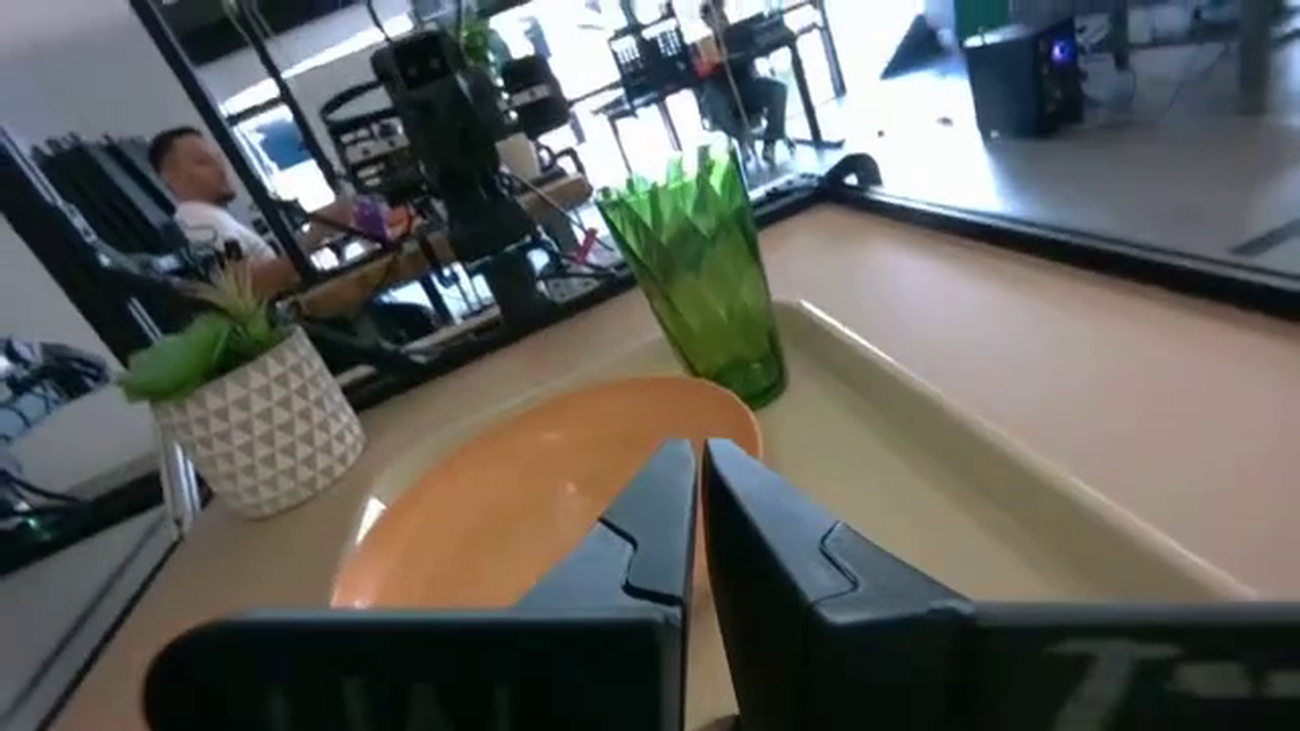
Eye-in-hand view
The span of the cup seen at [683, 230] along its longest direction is 154 millimeters.
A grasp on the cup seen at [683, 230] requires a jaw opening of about 71 millimeters.
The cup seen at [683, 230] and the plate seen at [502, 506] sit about 210 millimeters from each other.
